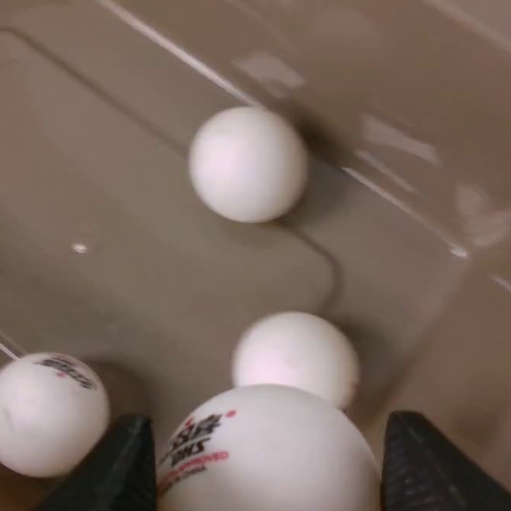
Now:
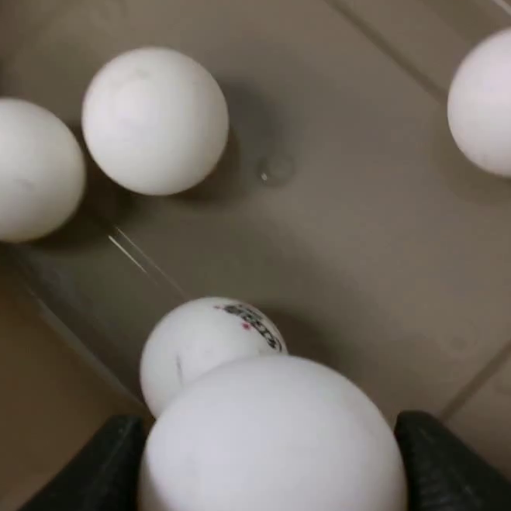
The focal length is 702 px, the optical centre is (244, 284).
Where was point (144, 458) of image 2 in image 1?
on the gripper
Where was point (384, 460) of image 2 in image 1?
on the gripper
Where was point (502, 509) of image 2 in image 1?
on the gripper
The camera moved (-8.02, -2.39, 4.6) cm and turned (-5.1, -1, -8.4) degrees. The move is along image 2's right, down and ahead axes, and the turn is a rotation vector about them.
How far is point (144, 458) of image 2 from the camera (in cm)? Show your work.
Match in image 1: it moves with the camera, so can't triangulate
Depth ≈ 10.5 cm
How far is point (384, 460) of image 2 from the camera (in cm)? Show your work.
Match in image 1: it moves with the camera, so can't triangulate
Depth ≈ 10.0 cm
